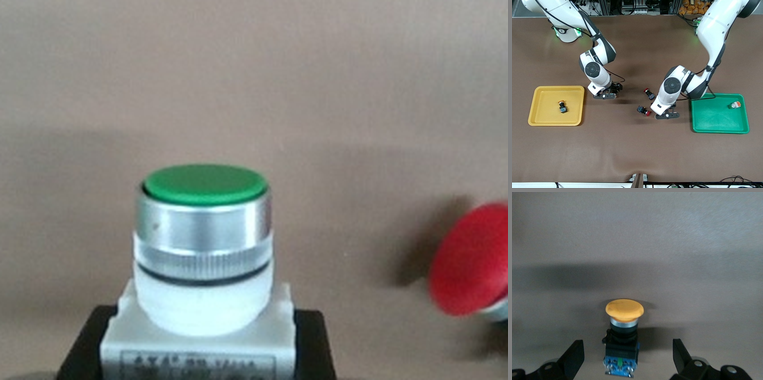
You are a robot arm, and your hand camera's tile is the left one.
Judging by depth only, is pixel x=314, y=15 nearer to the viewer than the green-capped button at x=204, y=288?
Nope
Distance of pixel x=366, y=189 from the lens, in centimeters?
Around 23.2 cm.
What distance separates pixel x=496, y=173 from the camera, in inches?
That's 9.1 in.
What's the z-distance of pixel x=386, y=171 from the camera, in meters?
About 0.230 m.
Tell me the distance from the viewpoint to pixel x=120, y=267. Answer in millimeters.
I'd say 236 mm.
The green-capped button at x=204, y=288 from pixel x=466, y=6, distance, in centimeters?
Roughly 13.9 cm in a straight line.
